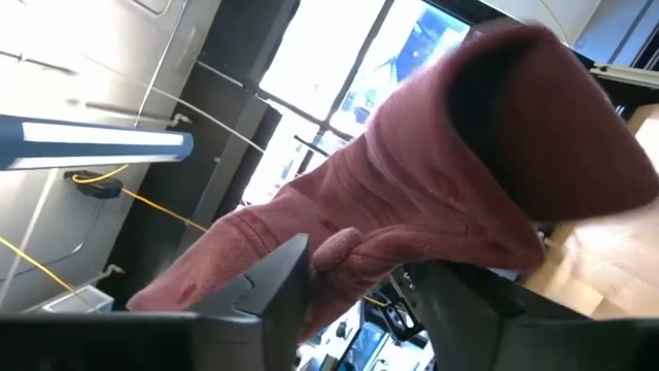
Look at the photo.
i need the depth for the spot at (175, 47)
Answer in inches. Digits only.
108.4
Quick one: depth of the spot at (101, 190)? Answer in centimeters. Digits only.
254.6
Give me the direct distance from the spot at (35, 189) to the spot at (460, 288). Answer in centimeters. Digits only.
284.3
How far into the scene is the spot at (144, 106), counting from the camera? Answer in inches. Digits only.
108.0
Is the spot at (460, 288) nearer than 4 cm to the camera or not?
no
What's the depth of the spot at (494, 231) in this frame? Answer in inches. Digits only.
3.3
